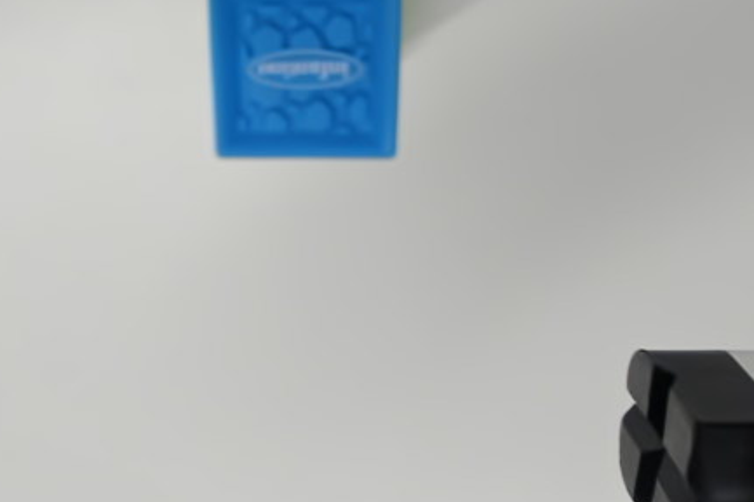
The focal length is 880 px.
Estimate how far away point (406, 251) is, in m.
0.38
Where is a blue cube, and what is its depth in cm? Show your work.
Position in the image: (305, 27)
Edge pixels: (213, 55), (397, 55)
Apparent span = 397 - 213 = 184 px
Real span ≈ 5.3 cm
Distance from the camera = focal length * real span / apparent span = 880 * 5.3 / 184 = 25.3 cm
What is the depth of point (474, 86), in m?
0.36
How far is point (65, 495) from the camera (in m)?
0.43
